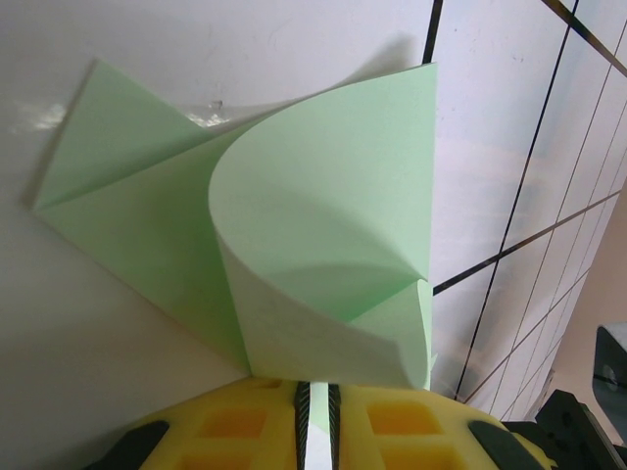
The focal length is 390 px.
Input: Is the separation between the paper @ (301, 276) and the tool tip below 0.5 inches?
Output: No.
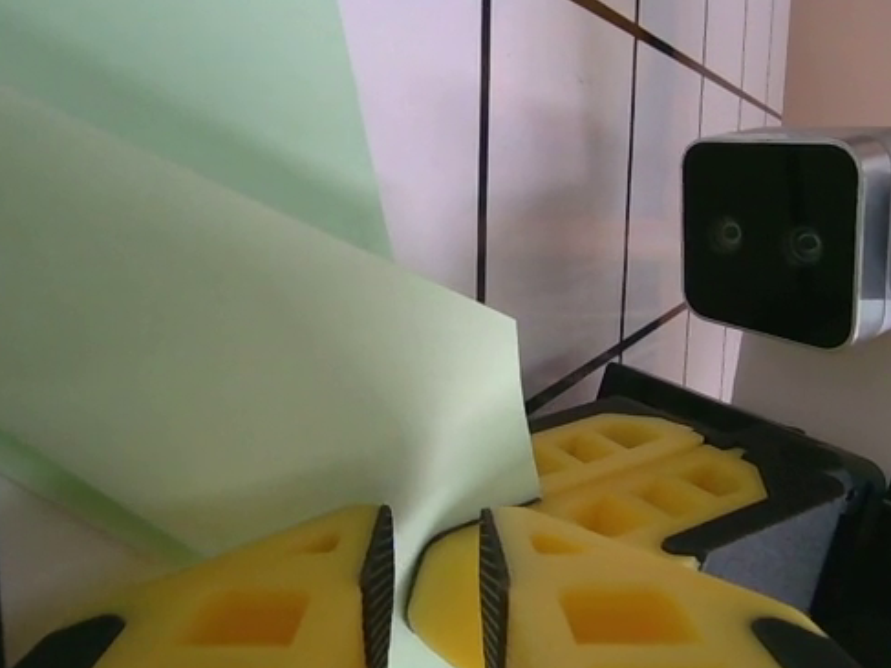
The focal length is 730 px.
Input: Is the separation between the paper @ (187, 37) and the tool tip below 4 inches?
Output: Yes.
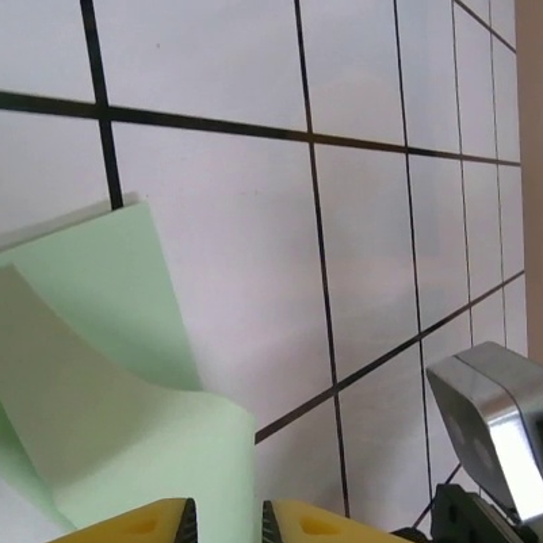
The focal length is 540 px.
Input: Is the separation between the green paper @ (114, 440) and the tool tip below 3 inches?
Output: Yes.
